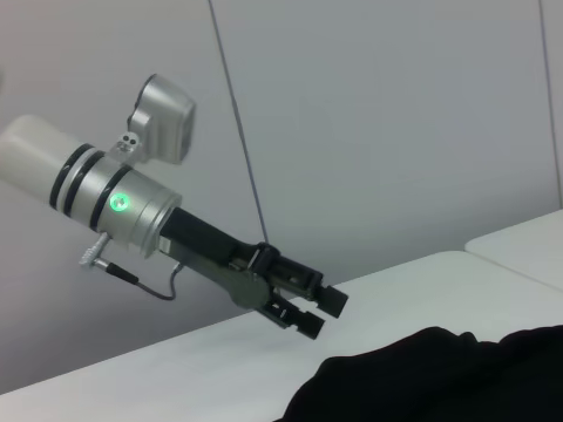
What's the z-distance of point x=456, y=210 from the camera? Report lengths in centimeters. Around 92 cm.
How far back from the lens is point x=188, y=38? Report lengths in centimeters. The depth is 80 cm.
Please tell me the depth of point x=203, y=205 as seen from the camera. Report lengths in centimeters. That's 85 cm.
